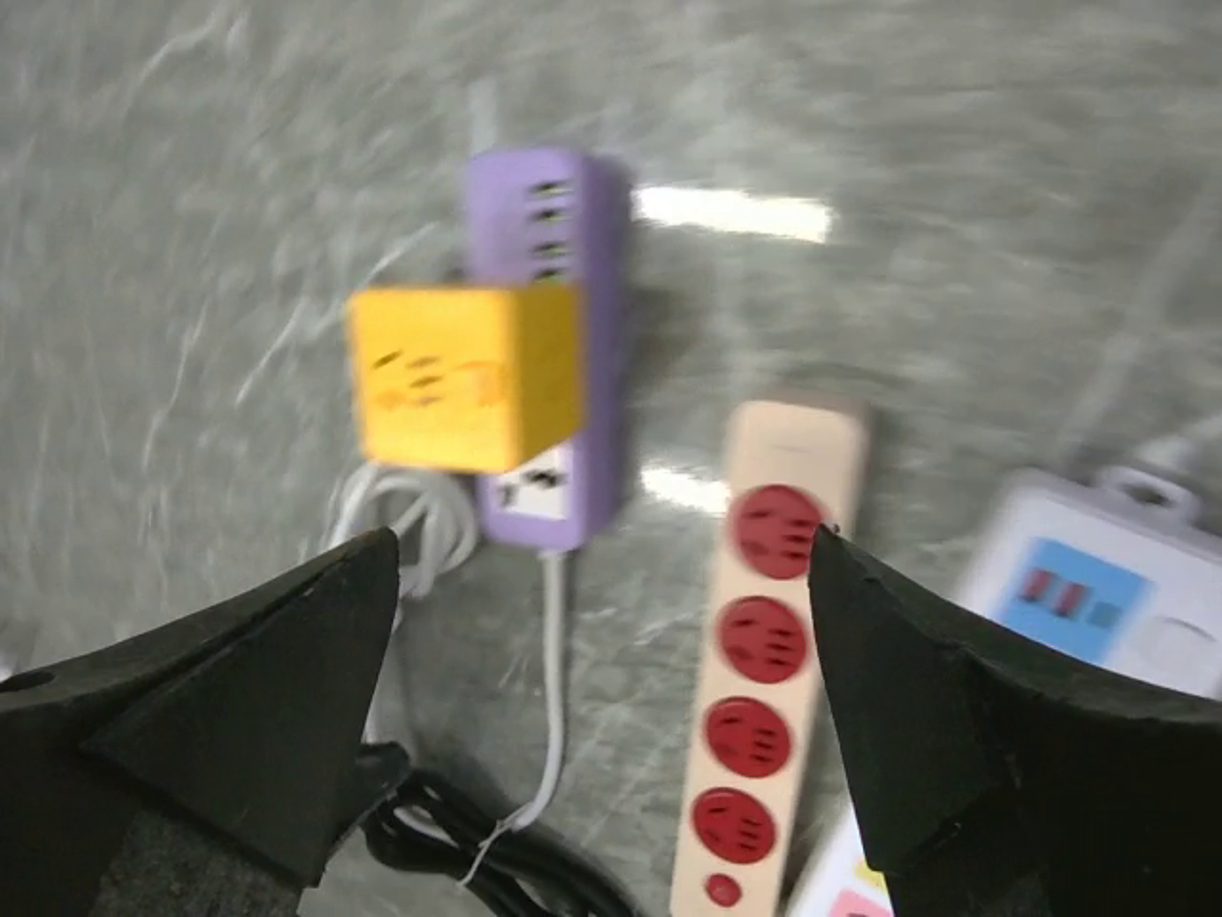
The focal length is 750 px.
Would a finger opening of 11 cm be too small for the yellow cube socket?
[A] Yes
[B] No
[B]
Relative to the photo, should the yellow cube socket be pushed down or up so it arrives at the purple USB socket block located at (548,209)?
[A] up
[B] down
[A]
